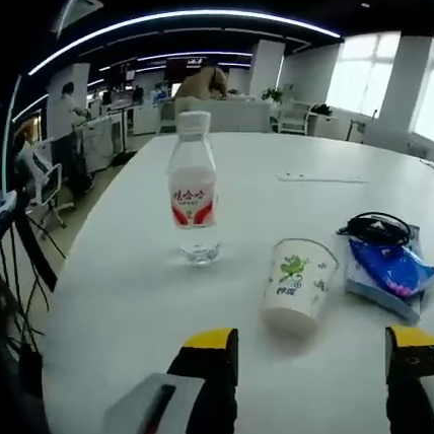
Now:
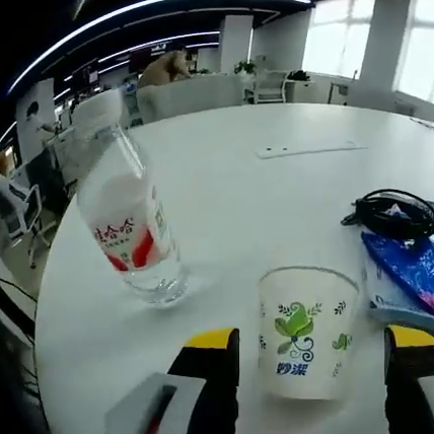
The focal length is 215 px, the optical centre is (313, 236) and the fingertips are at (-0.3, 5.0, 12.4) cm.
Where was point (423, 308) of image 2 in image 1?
[389, 292]
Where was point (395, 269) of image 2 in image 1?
[372, 266]
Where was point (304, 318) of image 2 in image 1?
[299, 265]
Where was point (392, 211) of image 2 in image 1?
[375, 225]
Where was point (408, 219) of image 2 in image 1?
[385, 231]
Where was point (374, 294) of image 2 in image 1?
[351, 275]
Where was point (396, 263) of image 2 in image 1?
[373, 262]
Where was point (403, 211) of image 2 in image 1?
[383, 226]
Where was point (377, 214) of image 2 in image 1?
[363, 226]
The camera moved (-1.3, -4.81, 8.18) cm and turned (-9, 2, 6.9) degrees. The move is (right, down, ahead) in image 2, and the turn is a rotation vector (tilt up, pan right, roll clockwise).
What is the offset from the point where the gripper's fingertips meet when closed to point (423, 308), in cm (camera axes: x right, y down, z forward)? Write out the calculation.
Same point in image 1: (389, 292)
Lens distortion: too large to triangulate
Estimated depth ≈ 17.1 cm
Right of the camera ≈ 10.2 cm
Down from the camera ≈ 6.7 cm
From the fingertips = (right, down, depth) - fingertips = (10.2, 6.7, 17.1) - (-0.3, 5.0, 12.4) = (10.5, 1.7, 4.7) cm
Between the fingers? no
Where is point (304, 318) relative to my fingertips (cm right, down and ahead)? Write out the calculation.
Same point in image 1: (299, 265)
Lens distortion: small
Corrected for the turn = (299, 265) rotated by (9, -2, -6.9) degrees = (293, 233)
Shift in y = 233 - 318 = -85 px
Pixels from centre = 233 - 236 = -3 px
Depth = (focal length * move down - pixels from centre * move ahead) / shift = (215 * (-4.81) - (-3) * 8.18) / (-85) = (-1034.15 - (-24.54)) / (-85) = -1009.61 / (-85) = 11.9 cm
Right of the camera ≈ -0.5 cm
Down from the camera ≈ 4.8 cm
From the fingertips = (right, down, depth) - fingertips = (-0.5, 4.8, 11.9) - (-0.3, 5.0, 12.4) = (-0.2, -0.2, -0.5) cm
Between the fingers? yes
